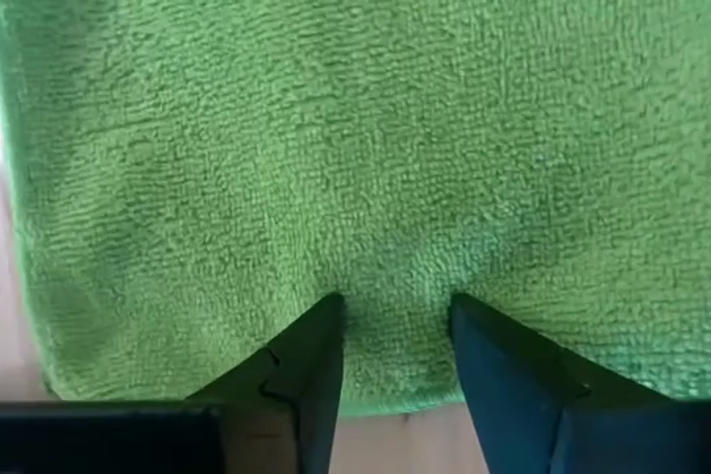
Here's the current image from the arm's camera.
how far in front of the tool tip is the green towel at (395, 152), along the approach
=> 0.8 cm.
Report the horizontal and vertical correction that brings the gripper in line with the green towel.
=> Move the gripper 0.3 cm to the left and 4.0 cm up.
